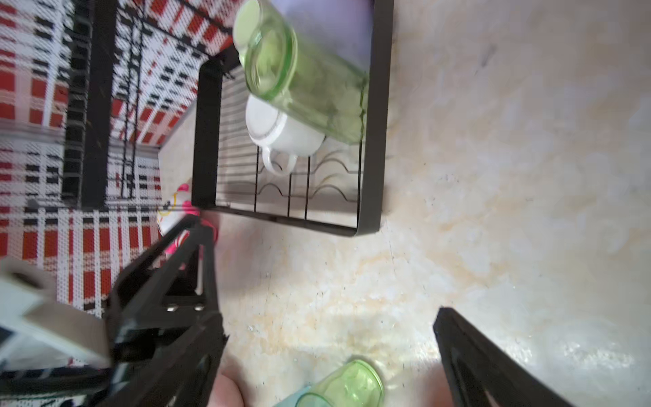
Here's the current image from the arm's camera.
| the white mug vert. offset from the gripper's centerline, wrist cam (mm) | 32 up |
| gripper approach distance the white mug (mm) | 225 |
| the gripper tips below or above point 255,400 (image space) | above |
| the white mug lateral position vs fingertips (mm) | 66 left |
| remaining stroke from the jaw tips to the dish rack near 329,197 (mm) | 247 |
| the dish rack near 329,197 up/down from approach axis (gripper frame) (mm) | 62 down |
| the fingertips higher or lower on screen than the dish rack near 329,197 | lower |
